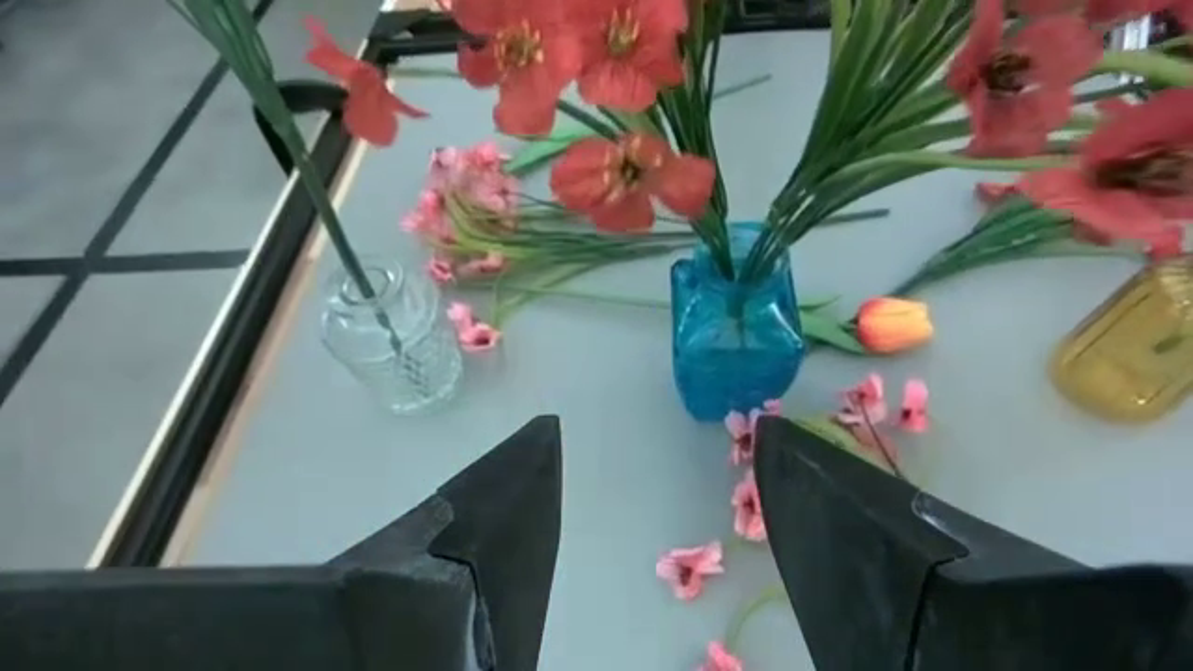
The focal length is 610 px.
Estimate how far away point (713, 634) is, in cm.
31.2
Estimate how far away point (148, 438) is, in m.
1.431
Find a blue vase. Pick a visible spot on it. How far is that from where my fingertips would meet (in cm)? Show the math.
Where the fingertips would meet: at (658, 447), depth ≈ 11.0 cm
Blue vase: at (739, 347), depth ≈ 30.3 cm
Ahead = object depth - fingertip depth = 30.3 - 11.0 = 19.3 cm
Right of the fingertips ≈ 5.8 cm
Down from the fingertips ≈ -1.6 cm
Total distance = sqrt(ahead^2 + right^2 + down^2) = sqrt(19.3^2 + 5.8^2 + (-1.6)^2) = 20.2 cm
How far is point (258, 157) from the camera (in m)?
2.068
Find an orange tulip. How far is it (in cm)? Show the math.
Position in the image: (891, 317)
Edge pixels: (894, 299), (894, 351)
Apparent size = 351 - 299 = 52 px
Physical size ≈ 3.3 cm
Distance = focal length * physical size / apparent size = 610 * 3.3 / 52 = 38.7 cm
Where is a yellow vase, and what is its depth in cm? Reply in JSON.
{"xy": [1124, 355], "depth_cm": 34.2}
